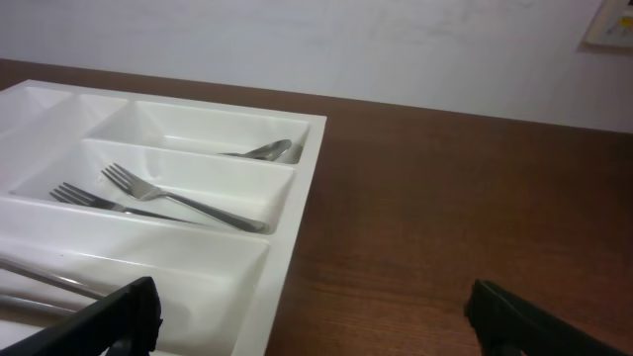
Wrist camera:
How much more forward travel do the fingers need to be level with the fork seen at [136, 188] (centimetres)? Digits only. 25.9
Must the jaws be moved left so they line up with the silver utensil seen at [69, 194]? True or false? true
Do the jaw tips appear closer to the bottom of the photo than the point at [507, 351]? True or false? false
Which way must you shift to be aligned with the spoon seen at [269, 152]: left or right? left
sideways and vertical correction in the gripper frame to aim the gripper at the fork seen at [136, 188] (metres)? 0.207 left, then 0.095 down
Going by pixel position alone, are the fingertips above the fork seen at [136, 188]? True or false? false
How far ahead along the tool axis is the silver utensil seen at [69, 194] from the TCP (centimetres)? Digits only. 22.6
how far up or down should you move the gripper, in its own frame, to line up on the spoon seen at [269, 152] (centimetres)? 7.3 down
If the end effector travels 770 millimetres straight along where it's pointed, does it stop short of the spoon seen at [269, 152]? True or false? false
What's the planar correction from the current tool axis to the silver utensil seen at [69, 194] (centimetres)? 26.1 left, then 8.6 down
